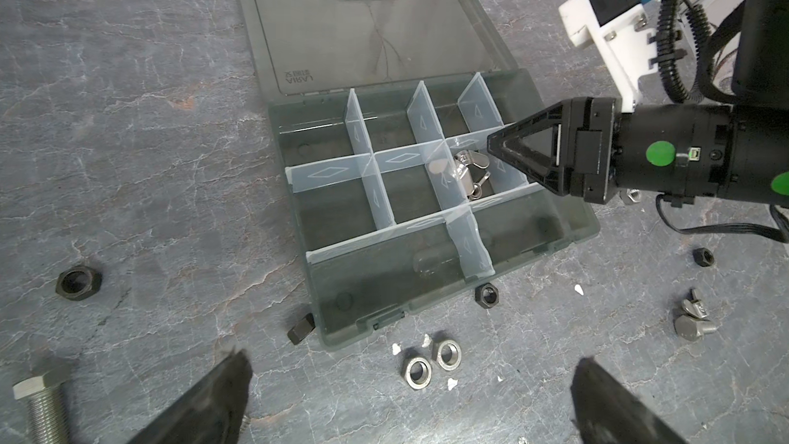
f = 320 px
For a student exercise: find the displacement, in the gripper frame, from the fingertips to the silver screw at x=39, y=388. Report lengths in metres. Round it. Use a full sentence.
The arm brings its fingertips to the silver screw at x=39, y=388 by translating the gripper 0.23 m to the left, 0.11 m down and 0.07 m forward.
How far do I need to slide sideways to line up with the black nut at x=78, y=283, in metres? Round it. Use a full sentence.
Measured left/right from the fingertips, the black nut at x=78, y=283 sits 0.24 m to the left.
